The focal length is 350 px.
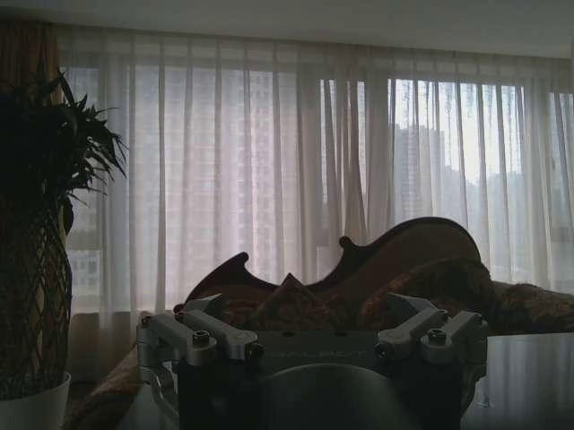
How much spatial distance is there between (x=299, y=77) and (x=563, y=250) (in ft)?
8.03

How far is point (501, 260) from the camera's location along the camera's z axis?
8.691ft

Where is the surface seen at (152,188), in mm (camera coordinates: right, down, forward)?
(-888, -196, 2322)

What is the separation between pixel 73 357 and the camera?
7.292 ft

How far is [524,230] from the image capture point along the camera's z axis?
2694 mm

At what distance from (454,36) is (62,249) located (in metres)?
2.59

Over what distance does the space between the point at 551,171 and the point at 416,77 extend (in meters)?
1.31

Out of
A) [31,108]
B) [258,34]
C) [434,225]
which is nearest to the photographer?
[31,108]

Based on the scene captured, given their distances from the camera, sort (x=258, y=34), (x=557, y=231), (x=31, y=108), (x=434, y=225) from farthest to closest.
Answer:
(x=557, y=231), (x=258, y=34), (x=434, y=225), (x=31, y=108)

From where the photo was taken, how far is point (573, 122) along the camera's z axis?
279.0cm

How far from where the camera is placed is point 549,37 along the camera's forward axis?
7.411 ft

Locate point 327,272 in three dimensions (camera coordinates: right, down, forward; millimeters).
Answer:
(281, 381, 2459)

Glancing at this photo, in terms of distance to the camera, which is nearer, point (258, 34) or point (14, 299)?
point (14, 299)

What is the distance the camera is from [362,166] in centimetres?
255.1

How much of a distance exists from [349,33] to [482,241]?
5.827ft

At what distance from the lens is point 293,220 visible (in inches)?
96.42

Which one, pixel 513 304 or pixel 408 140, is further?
pixel 408 140

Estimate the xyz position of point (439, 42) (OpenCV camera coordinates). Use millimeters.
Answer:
(1028, -1193, 2369)

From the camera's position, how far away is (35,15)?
6.820ft

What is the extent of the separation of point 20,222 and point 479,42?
2859 mm

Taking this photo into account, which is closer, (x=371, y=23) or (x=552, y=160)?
(x=371, y=23)

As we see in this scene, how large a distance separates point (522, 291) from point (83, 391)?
249.6 cm

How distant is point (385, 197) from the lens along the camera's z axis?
2.57 meters
